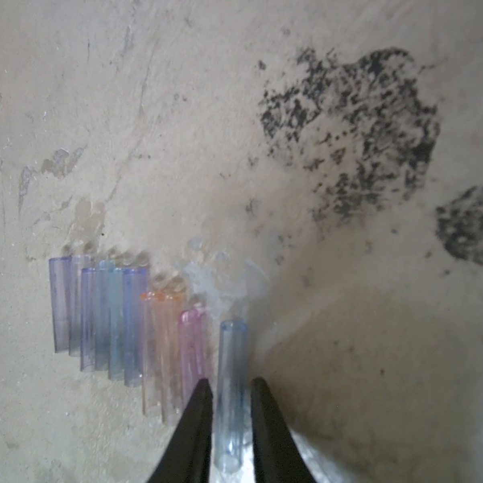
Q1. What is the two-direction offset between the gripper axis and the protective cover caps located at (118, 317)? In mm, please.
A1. Roughly 53mm to the left and 1mm up.

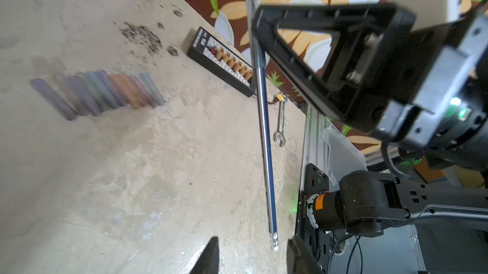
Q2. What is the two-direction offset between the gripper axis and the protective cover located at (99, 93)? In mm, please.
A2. Roughly 186mm to the left and 29mm up.

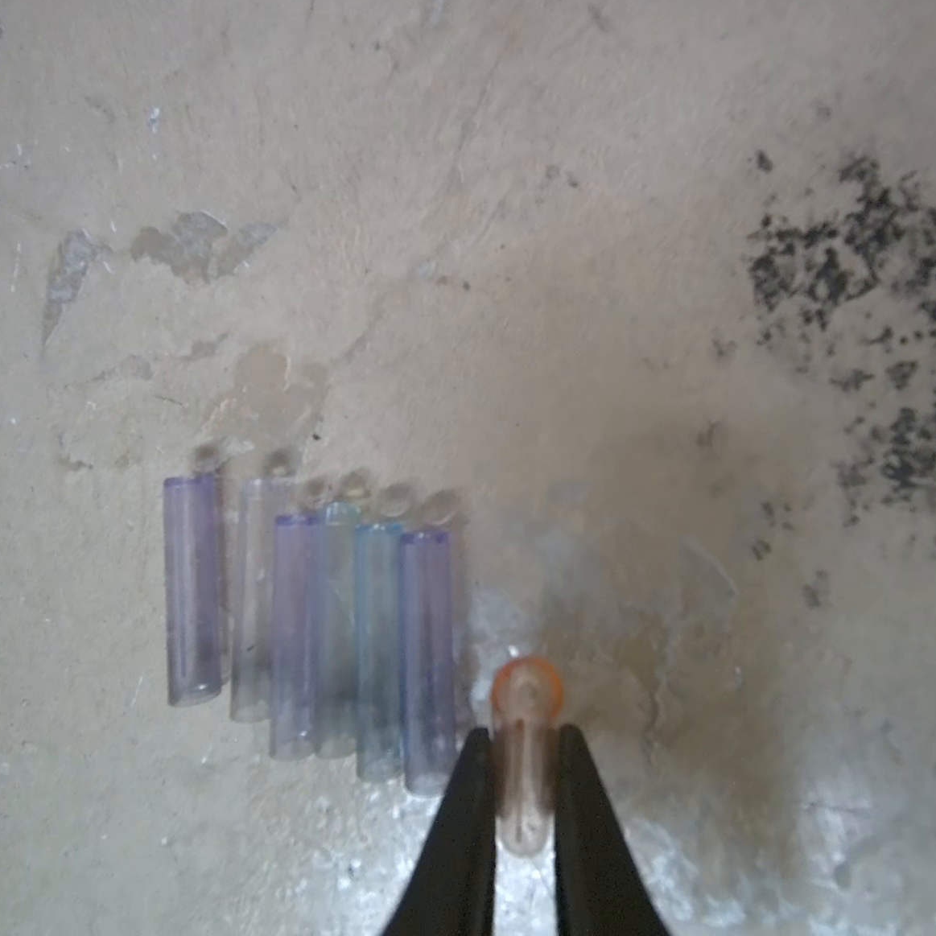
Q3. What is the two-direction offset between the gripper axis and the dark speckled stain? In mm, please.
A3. Roughly 68mm to the right and 64mm up.

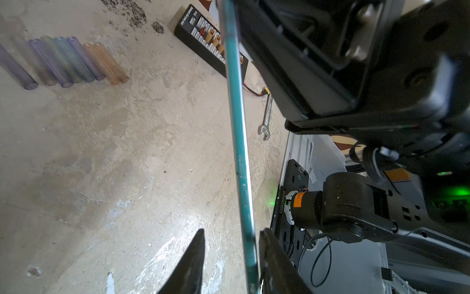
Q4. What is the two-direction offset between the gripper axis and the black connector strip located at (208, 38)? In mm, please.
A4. Roughly 44mm to the left and 115mm up.

